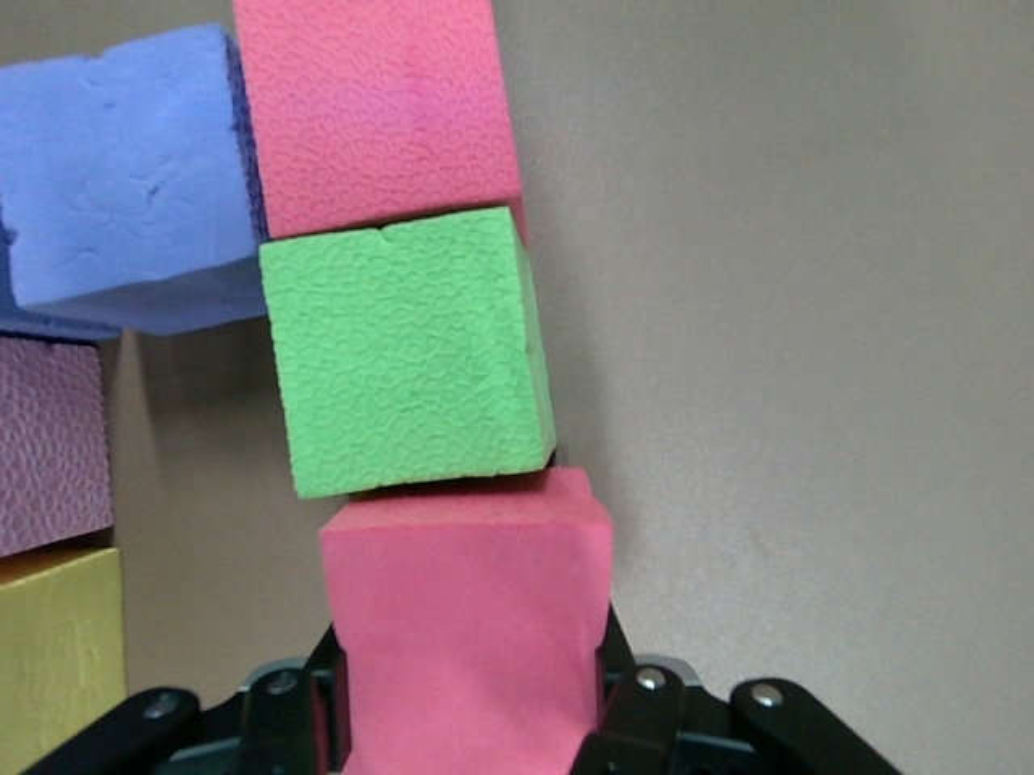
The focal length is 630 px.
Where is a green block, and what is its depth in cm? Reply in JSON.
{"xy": [407, 339], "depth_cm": 14.2}
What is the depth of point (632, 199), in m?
0.200
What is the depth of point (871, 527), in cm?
19.5
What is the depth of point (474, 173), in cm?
14.1
